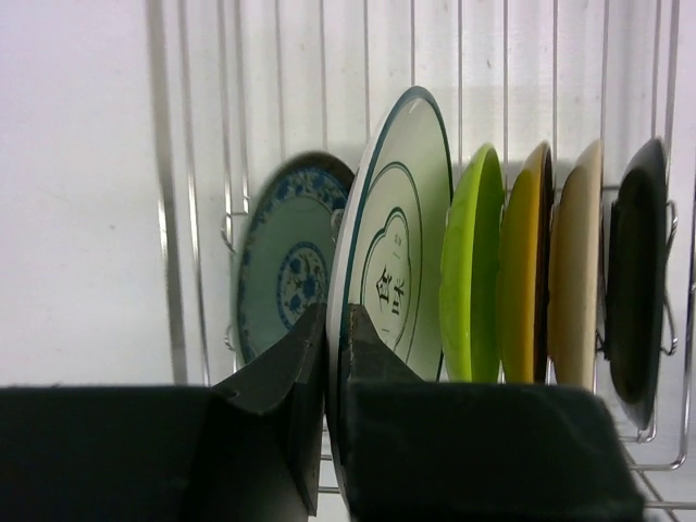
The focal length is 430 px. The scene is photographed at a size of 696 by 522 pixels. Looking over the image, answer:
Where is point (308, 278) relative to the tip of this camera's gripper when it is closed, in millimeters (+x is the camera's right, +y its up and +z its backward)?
(-19, 9, -100)

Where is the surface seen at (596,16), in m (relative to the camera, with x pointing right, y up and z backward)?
(0.162, 0.165, -0.278)

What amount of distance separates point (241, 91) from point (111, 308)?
202mm

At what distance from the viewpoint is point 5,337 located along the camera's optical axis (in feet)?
1.180

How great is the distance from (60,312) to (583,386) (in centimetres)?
38.2

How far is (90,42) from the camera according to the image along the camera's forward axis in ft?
1.057

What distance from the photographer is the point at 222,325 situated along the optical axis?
1.097 feet

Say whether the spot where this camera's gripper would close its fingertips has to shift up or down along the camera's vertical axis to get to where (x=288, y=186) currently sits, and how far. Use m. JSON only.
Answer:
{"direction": "up", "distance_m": 0.058}

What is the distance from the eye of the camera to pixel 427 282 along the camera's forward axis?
240 mm

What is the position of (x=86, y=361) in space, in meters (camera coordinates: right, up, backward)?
(-0.222, -0.080, -0.353)

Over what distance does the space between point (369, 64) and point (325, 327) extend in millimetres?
238

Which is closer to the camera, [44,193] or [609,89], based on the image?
[609,89]

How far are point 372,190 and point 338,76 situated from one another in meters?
0.170

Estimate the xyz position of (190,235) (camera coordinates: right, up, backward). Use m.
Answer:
(-0.124, 0.024, -0.329)

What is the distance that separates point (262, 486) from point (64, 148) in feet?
1.214

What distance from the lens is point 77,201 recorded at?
1.108ft

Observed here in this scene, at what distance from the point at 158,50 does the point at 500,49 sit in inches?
9.81

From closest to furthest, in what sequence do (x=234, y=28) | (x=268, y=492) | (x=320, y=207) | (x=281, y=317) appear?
(x=268, y=492), (x=281, y=317), (x=320, y=207), (x=234, y=28)

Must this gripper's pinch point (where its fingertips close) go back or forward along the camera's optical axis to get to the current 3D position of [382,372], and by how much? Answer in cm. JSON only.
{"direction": "back", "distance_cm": 6.4}

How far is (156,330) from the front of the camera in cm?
34.2

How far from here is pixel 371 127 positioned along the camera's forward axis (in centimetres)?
30.3

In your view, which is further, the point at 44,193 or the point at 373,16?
the point at 44,193

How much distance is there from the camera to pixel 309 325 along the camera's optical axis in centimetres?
11.8

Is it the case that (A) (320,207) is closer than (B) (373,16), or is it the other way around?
(A) (320,207)

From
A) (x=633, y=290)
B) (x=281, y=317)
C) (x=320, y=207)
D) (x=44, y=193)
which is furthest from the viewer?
(x=44, y=193)

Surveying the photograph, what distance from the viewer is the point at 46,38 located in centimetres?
32.6

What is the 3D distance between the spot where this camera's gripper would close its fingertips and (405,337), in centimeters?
7.8
